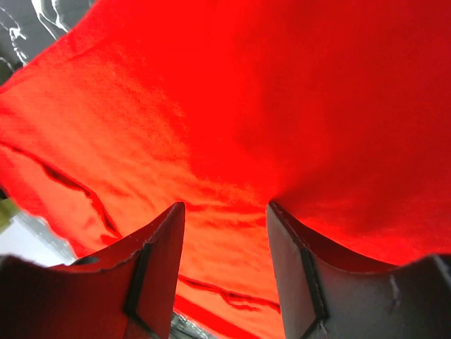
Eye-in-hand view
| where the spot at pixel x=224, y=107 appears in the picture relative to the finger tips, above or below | Above. |
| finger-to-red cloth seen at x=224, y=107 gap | 2.2 inches. |
